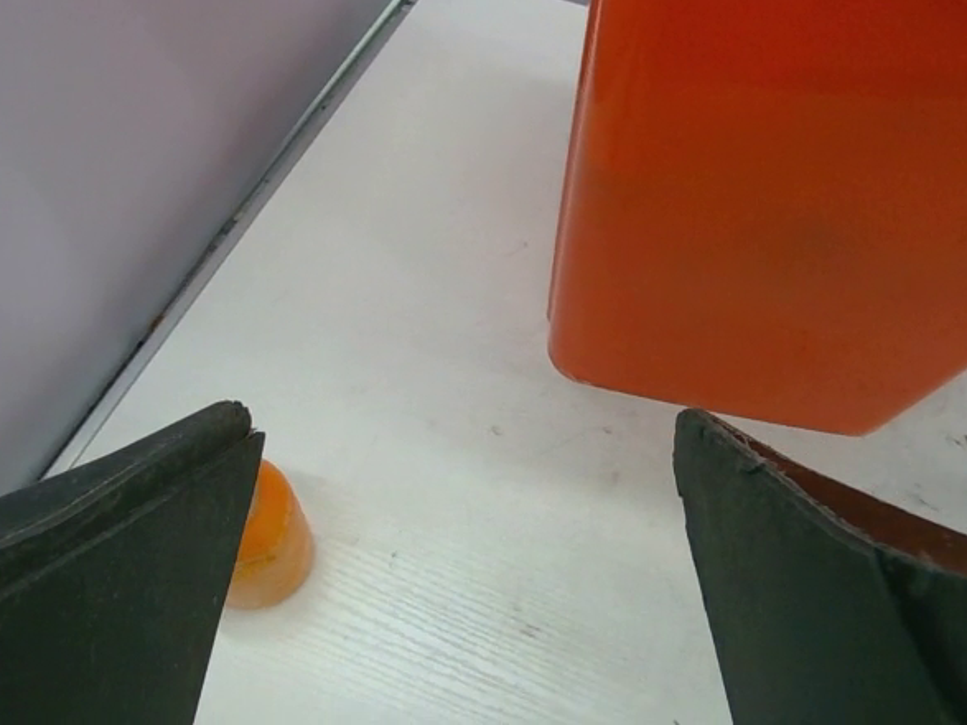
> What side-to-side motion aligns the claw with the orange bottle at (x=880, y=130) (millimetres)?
Right: 146 mm
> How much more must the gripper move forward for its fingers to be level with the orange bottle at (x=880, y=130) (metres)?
Approx. 0.140 m
